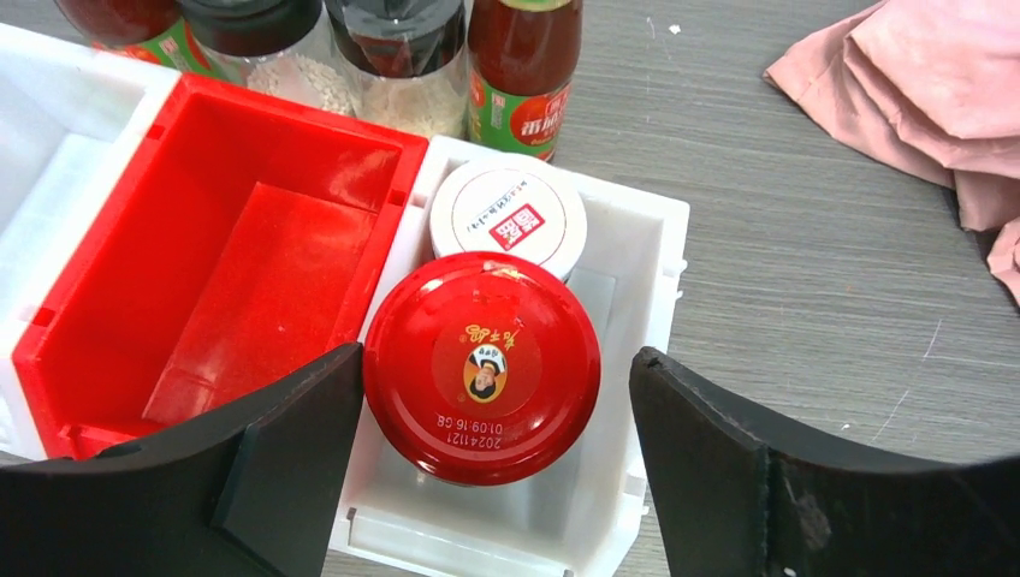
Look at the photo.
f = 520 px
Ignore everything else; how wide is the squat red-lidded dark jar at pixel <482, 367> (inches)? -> 2.5 in, roughly.
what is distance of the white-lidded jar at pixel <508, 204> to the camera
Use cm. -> Maybe 20.3 cm.
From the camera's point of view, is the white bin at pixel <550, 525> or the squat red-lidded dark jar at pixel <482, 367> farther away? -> The white bin is deeper.
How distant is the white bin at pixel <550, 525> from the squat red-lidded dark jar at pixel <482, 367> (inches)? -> Around 6.0 in, point to point.
